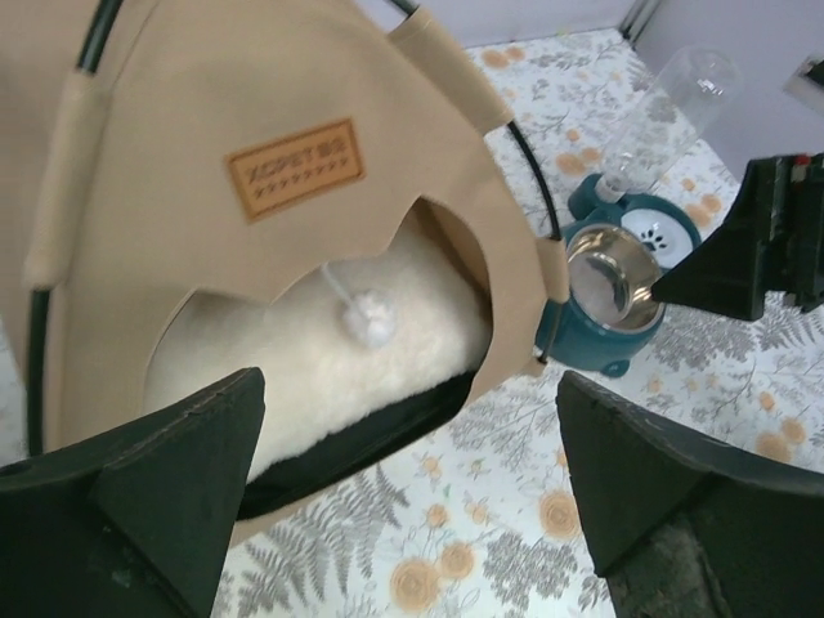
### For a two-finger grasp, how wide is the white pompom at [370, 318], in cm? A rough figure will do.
3 cm

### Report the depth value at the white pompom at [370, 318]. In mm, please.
339 mm

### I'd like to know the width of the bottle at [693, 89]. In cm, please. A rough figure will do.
7 cm

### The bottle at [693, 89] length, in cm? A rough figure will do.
18 cm

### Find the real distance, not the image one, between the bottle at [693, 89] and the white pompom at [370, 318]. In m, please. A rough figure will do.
0.36 m

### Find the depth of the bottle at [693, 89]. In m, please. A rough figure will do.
0.44 m

